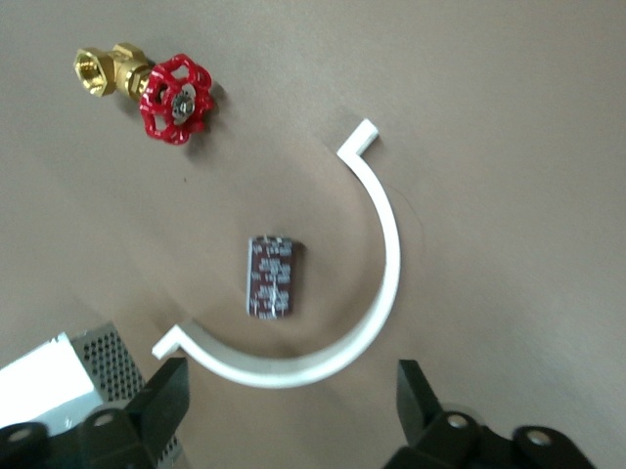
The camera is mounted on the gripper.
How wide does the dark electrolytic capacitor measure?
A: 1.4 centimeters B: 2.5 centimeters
B: 2.5 centimeters
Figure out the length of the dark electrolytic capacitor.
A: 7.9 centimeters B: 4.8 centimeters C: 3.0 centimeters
B: 4.8 centimeters
